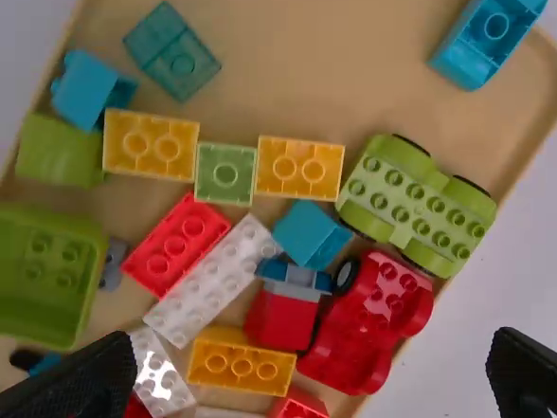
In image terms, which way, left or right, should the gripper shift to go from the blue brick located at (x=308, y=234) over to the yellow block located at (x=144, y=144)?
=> left
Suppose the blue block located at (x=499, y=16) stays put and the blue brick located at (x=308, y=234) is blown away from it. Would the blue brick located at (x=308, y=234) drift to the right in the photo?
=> no
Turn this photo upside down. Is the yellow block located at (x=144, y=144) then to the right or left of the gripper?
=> right
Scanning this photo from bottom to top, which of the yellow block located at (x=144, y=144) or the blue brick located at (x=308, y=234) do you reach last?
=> the yellow block
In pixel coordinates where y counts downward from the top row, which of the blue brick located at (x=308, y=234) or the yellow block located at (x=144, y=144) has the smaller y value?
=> the yellow block
